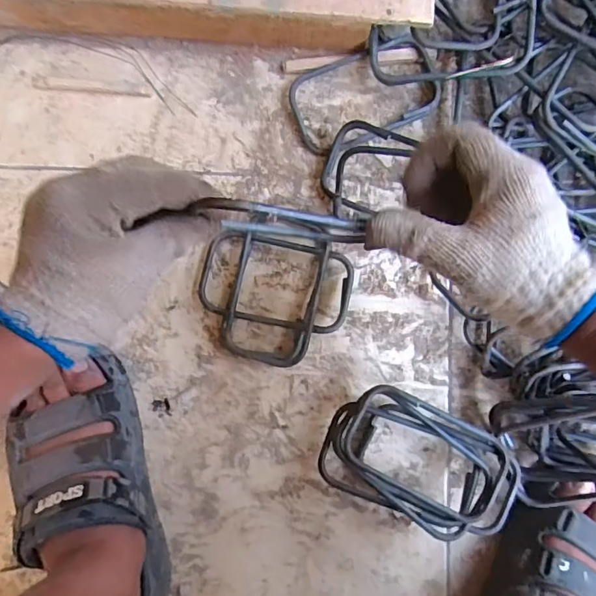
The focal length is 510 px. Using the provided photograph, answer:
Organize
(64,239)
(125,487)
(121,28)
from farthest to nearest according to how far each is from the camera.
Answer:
(121,28) → (125,487) → (64,239)

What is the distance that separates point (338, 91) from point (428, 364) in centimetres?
29.0

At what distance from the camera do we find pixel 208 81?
19.96 inches

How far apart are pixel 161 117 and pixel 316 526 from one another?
1.421 feet

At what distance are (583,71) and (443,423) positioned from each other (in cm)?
38.8

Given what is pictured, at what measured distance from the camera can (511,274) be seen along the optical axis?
0.940ft

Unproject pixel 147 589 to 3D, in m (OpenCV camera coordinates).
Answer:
(-0.137, 0.264, 0.458)

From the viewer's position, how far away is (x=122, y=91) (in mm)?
506

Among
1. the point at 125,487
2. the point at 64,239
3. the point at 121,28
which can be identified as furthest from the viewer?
the point at 121,28

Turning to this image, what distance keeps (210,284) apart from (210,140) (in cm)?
14.3

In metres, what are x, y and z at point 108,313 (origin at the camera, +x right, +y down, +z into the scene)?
(-0.110, 0.009, 0.293)

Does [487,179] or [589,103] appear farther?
[589,103]

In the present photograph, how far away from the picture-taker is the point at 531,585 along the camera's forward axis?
0.440 m

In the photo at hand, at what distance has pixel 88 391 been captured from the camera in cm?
44.8

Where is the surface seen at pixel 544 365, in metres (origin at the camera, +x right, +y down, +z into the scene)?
(0.217, 0.059, 0.444)

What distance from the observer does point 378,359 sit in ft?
1.653

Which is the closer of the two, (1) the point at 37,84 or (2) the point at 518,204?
(2) the point at 518,204

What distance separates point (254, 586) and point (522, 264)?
0.400 meters

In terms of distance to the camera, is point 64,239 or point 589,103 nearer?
point 64,239

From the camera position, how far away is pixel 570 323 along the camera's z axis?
0.288 m

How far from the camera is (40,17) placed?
1.539ft

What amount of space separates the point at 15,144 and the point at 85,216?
0.988 ft

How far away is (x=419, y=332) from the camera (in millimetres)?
506
